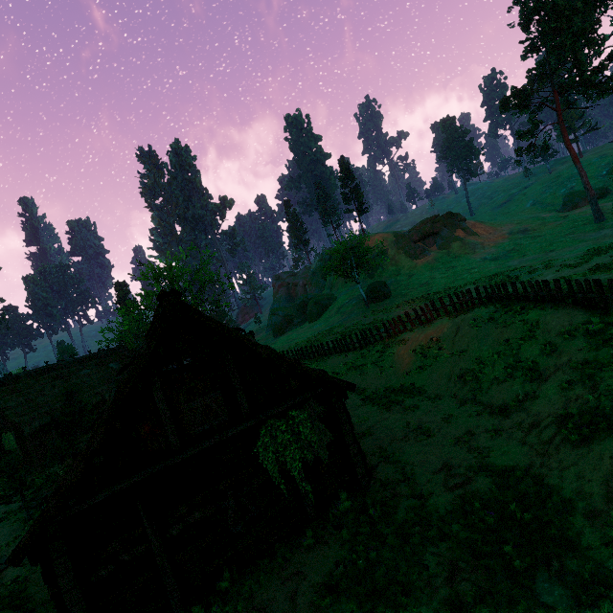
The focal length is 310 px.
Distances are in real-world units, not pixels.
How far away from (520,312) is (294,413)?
1185 centimetres

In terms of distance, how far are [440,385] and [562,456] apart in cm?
791

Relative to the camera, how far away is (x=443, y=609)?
5887 mm

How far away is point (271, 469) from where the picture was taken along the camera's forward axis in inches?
359

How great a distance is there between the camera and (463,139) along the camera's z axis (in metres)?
72.4

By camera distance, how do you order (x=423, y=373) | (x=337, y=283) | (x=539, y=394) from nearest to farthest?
(x=539, y=394), (x=423, y=373), (x=337, y=283)

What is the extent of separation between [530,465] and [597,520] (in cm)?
230

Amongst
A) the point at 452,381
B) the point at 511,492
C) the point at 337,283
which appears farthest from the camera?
the point at 337,283

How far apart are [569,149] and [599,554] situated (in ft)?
157

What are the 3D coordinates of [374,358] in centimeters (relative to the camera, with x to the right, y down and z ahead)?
(483, 368, 2161)

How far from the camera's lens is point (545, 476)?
26.1ft

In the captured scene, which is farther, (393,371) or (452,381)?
(393,371)

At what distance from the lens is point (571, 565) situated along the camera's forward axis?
19.3 feet

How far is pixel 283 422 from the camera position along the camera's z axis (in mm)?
9453

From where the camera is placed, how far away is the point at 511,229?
1917 inches

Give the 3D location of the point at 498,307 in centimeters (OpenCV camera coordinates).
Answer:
(998, 7, 1593)

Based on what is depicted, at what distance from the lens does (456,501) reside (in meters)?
8.37

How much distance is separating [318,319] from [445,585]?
45747mm

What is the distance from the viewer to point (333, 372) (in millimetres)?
23219

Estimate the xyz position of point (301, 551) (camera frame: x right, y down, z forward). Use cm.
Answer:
(-15, 676, 846)

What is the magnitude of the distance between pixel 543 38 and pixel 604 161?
37.1m

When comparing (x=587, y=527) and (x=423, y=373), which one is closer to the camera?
(x=587, y=527)
